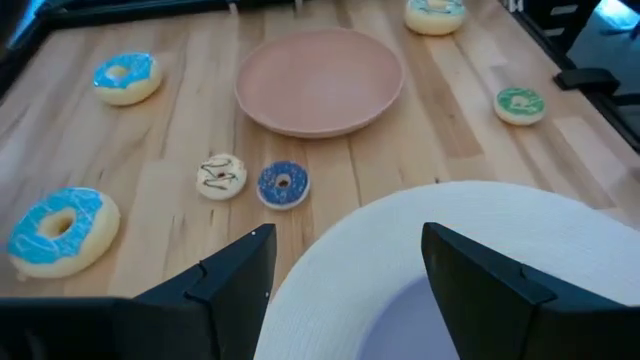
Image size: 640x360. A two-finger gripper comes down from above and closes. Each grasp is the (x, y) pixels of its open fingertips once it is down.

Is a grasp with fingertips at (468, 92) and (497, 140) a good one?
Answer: No

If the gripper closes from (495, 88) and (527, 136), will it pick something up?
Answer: Yes

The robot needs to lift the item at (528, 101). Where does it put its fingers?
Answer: [[484, 99], [552, 122]]

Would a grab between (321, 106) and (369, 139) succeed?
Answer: Yes

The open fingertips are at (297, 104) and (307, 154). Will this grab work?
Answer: Yes

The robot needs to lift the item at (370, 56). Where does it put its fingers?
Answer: [[322, 100], [342, 154]]

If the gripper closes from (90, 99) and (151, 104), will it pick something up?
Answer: No

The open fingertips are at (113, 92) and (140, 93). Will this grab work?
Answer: No

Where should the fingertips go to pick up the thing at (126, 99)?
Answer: [[97, 99], [165, 69]]

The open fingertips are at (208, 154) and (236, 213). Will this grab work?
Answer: Yes

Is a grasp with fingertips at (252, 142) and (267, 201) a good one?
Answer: No

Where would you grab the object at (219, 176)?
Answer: [[189, 197], [255, 165]]

